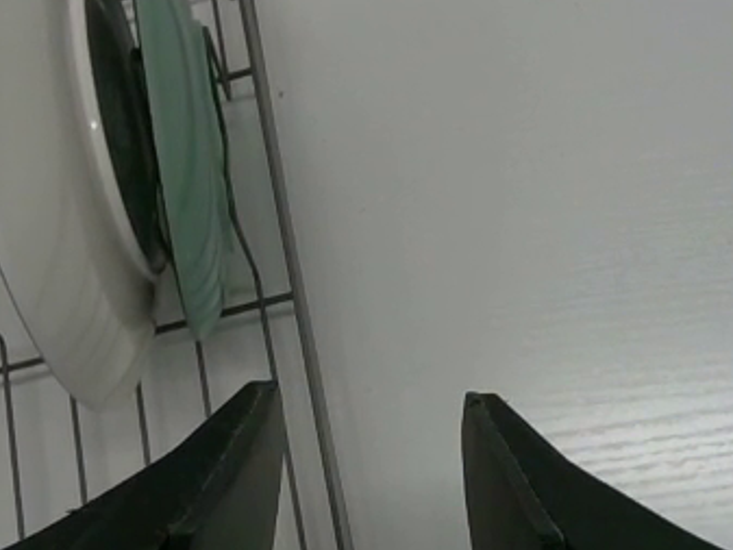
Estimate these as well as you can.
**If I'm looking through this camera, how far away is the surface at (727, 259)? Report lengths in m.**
It's about 0.346 m away.

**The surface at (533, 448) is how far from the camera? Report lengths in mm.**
Approximately 113 mm.

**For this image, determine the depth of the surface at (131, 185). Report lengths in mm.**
Close to 269 mm.

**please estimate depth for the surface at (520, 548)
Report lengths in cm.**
The camera is 8.9 cm from the surface at (520, 548).

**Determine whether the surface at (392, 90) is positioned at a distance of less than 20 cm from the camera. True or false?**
False.

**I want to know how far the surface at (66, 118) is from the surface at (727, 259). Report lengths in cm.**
It's about 25.7 cm.

